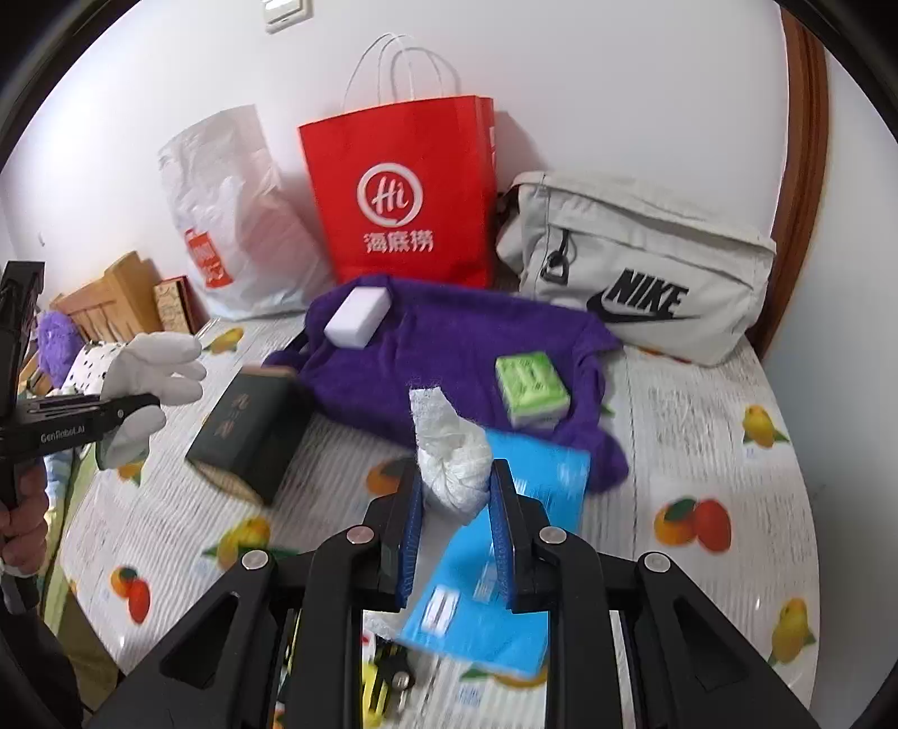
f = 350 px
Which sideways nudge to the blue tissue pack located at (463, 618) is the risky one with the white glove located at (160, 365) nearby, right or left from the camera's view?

left

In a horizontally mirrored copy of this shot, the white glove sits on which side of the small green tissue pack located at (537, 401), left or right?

right

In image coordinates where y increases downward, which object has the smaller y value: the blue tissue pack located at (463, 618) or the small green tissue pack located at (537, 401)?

the small green tissue pack

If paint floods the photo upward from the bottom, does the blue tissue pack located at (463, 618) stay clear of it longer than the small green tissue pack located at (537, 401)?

no

